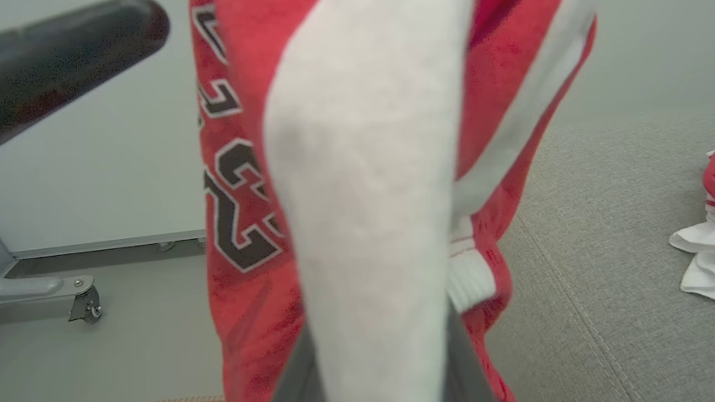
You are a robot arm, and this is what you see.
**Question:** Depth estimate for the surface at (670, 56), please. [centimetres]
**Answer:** 68.4

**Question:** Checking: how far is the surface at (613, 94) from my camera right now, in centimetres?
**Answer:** 72.1

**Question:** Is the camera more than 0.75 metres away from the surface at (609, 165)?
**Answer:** no

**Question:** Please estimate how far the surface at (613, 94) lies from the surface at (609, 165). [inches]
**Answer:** 17.4

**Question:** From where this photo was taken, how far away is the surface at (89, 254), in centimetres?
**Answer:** 90.6

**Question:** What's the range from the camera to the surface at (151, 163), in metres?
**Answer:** 0.755

